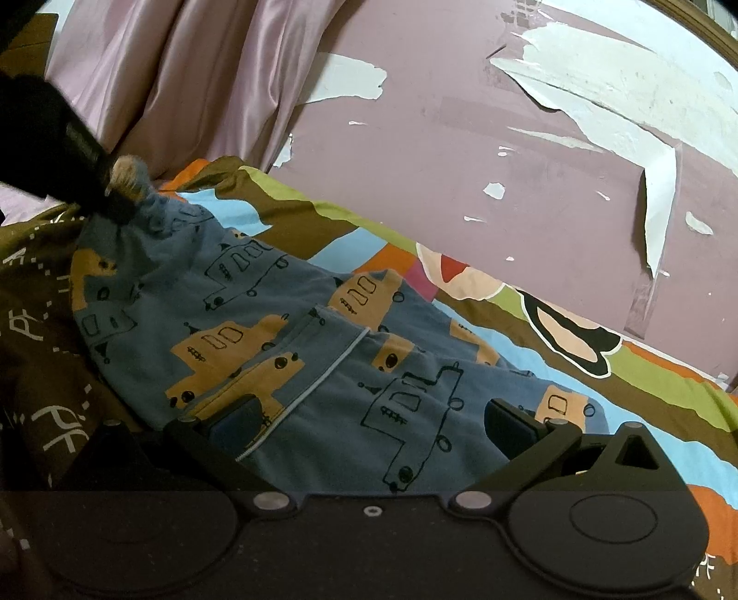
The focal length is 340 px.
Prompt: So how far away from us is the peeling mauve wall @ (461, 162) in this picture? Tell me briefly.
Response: The depth of the peeling mauve wall @ (461, 162) is 17.2 inches.

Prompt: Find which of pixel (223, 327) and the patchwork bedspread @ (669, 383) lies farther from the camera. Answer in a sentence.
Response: Seen from the camera, of pixel (223, 327) and the patchwork bedspread @ (669, 383) the further one is the patchwork bedspread @ (669, 383).

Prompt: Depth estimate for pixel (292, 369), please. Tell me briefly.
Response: Looking through the camera, pixel (292, 369) is about 7.2 inches away.

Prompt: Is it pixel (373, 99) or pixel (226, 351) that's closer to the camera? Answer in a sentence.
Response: Measured from the camera, the closer of pixel (373, 99) and pixel (226, 351) is pixel (226, 351).

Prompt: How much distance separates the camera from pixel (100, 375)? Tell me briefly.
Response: The range from the camera to pixel (100, 375) is 5.6 inches.

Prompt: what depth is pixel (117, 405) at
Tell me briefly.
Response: Measured from the camera, pixel (117, 405) is 5.3 inches away.

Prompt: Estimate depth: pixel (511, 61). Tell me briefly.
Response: The distance between the lens and pixel (511, 61) is 13.9 inches.

